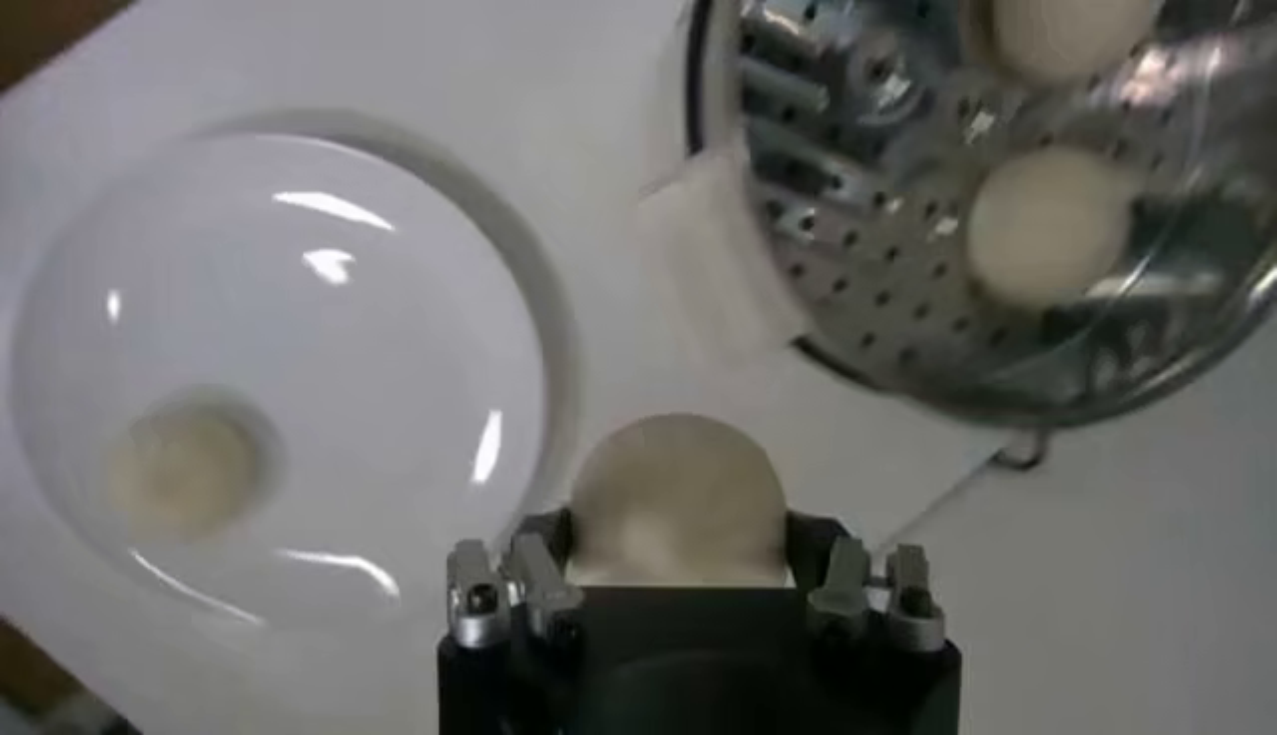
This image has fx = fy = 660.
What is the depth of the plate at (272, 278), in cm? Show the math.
Real size: about 32.4 cm
Edges: (39, 272), (528, 487)
Size in the image = sqrt((528 - 39)^2 + (487 - 272)^2) = 534 px
Depth = focal length * real size / size in the image = 660 * 32.4 / 534 = 40.0 cm
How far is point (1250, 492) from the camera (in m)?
0.591
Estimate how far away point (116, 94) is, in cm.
39.2
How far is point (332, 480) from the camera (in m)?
0.451
